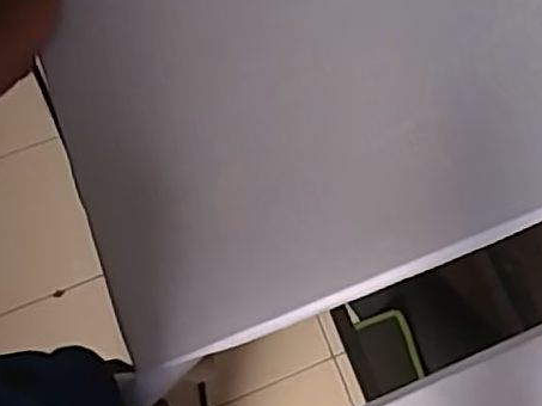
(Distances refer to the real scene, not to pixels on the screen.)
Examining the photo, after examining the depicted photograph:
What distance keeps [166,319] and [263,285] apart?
72mm

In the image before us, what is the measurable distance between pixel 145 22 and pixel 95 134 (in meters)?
0.106

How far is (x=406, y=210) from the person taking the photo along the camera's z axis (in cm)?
56.2

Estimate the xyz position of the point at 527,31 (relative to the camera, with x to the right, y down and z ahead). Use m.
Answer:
(0.217, -0.145, 0.601)

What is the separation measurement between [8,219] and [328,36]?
3.715ft

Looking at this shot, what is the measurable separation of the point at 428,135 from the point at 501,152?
59 mm

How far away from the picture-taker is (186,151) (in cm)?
60.9

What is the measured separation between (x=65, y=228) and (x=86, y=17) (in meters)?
0.994

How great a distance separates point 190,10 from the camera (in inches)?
25.19

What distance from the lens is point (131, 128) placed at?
2.018 ft

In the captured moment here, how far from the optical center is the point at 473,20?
61.2 cm

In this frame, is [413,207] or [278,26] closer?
[413,207]

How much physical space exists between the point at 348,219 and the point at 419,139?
0.294 feet

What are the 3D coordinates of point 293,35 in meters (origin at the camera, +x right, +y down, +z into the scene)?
(0.020, -0.145, 0.631)

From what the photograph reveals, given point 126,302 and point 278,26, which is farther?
point 278,26

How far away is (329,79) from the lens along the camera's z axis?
0.618 metres

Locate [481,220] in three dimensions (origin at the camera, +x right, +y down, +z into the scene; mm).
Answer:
(158, 13, 546)

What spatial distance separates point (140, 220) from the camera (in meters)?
0.588

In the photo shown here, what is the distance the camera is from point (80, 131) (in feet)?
2.013

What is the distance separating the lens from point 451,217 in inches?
21.70
